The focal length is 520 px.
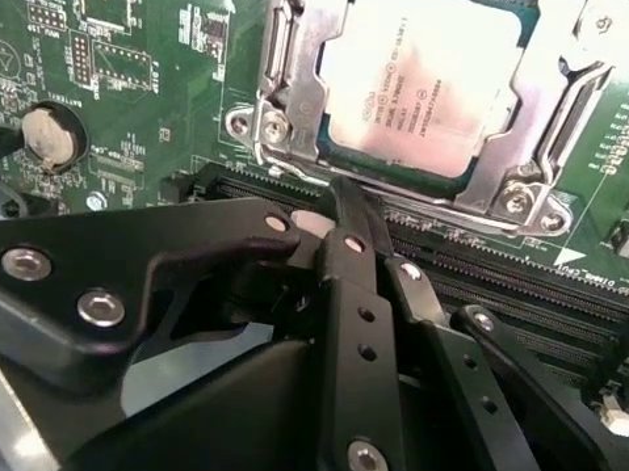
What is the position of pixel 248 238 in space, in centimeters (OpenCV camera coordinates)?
(-1.3, 0.1, 10.4)

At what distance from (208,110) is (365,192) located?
0.055 metres

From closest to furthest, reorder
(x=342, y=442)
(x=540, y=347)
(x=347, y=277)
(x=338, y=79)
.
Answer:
(x=342, y=442) → (x=347, y=277) → (x=338, y=79) → (x=540, y=347)

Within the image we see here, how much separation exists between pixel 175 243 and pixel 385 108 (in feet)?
0.230

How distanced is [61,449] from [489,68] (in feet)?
0.378

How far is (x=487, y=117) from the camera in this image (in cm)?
13.0

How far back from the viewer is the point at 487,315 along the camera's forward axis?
4.95 inches

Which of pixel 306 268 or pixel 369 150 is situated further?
pixel 369 150

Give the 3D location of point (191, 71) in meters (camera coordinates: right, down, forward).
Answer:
(-0.037, -0.049, 0.154)

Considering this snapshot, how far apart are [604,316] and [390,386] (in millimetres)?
108

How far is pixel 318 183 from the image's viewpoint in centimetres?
15.9

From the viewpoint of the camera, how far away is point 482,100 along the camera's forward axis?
128 mm

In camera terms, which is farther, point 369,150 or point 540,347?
point 540,347

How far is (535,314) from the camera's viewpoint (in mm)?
160

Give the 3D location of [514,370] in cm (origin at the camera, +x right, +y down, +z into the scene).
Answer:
(4.2, 2.9, 10.9)

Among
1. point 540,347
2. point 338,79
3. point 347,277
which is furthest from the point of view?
point 540,347

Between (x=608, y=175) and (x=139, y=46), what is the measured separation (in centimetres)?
13.7

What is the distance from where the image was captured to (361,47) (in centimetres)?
12.9

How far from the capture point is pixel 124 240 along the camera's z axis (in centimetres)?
8.6

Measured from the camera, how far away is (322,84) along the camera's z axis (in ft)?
0.451

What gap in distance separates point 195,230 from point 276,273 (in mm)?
22

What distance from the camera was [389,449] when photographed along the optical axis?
2.68 inches

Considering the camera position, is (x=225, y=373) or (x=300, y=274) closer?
(x=225, y=373)
